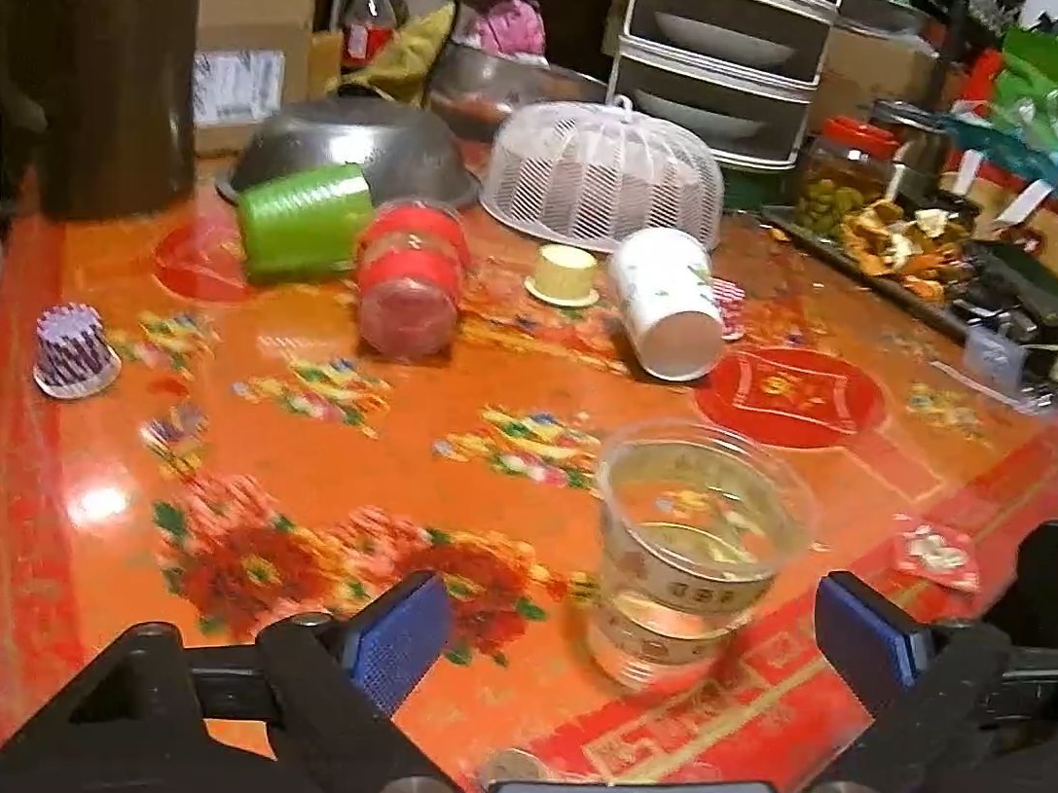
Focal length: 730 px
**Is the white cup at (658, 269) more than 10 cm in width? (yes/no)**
No.

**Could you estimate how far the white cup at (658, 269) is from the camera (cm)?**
43.0 cm.

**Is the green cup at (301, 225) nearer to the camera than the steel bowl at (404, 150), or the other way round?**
The green cup.

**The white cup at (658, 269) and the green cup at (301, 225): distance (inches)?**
9.0 in.

